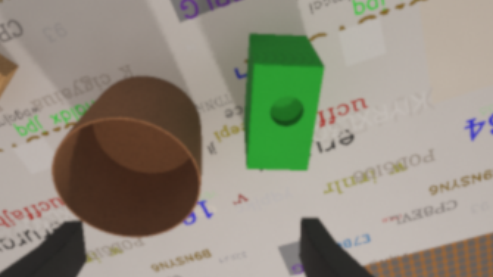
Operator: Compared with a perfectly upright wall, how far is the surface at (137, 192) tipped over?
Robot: 4 degrees
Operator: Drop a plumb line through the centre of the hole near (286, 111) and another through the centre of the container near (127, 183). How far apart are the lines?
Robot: 4 inches
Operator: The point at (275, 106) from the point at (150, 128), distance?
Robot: 4 inches
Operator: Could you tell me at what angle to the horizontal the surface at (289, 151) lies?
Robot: 0 degrees
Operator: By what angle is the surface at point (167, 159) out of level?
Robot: 0 degrees
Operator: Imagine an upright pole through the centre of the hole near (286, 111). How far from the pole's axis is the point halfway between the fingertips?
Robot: 2 inches
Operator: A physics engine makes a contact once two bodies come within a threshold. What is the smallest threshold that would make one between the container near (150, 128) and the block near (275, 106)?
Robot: 1 inch
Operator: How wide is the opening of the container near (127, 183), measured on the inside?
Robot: 3 inches
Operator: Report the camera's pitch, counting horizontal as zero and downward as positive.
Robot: 60 degrees
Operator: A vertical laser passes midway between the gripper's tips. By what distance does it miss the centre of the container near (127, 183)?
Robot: 2 inches
